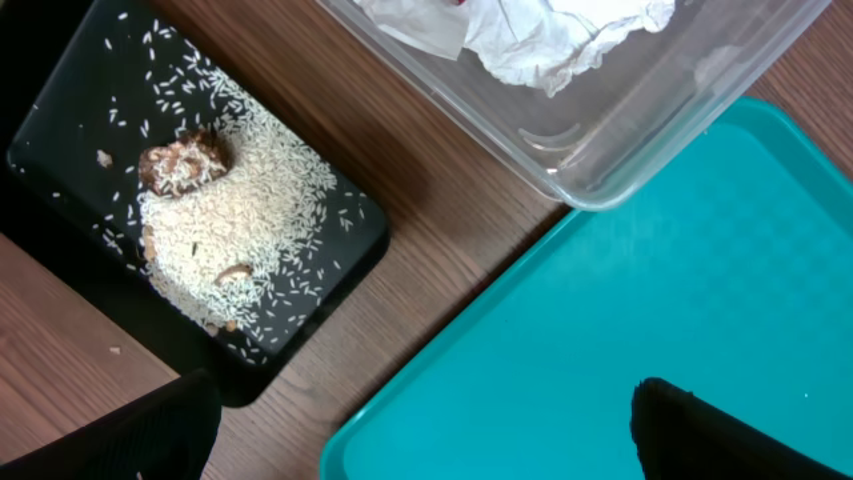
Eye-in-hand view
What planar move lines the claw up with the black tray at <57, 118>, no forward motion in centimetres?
left by 26.9, up by 1.6

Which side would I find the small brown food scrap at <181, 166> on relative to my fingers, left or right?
left

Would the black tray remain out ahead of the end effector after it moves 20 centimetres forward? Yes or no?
yes

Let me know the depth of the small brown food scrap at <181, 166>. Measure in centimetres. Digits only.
28.4

